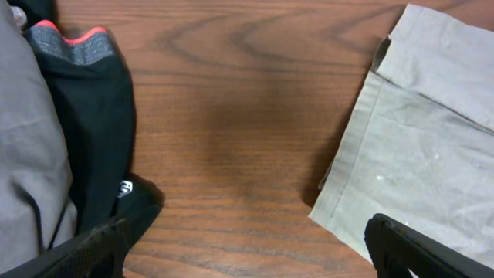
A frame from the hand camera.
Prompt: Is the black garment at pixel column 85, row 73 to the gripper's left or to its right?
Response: Left

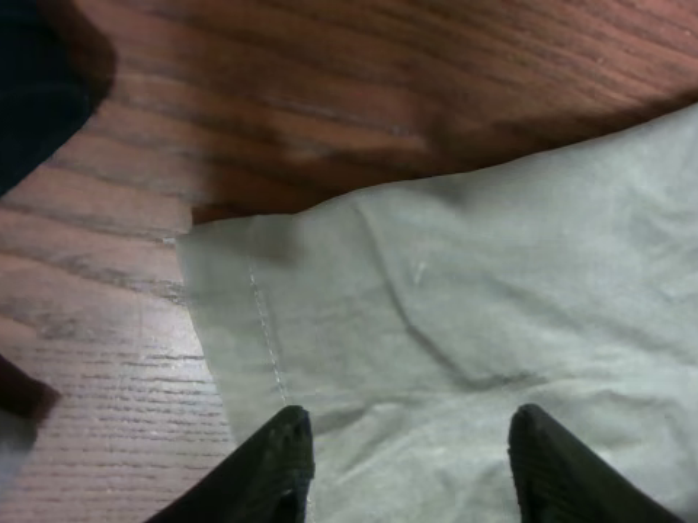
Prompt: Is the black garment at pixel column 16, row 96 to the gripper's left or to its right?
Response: Left

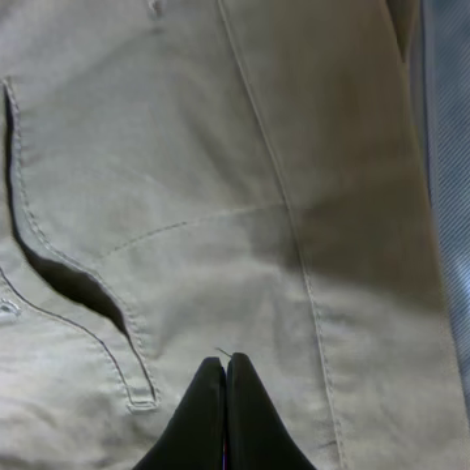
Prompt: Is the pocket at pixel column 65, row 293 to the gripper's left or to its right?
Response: Left

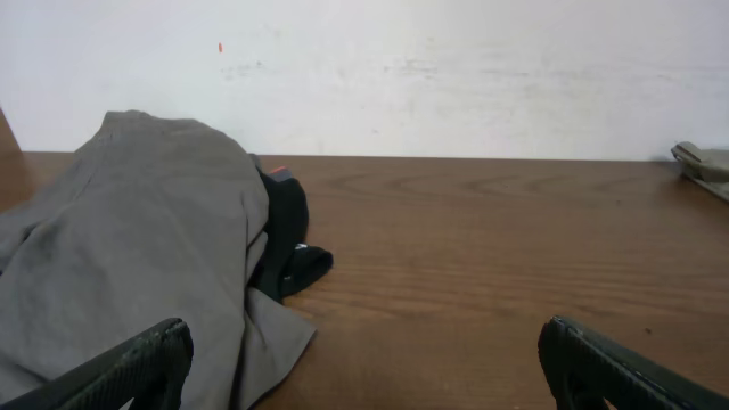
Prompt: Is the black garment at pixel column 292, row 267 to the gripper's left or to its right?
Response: Left

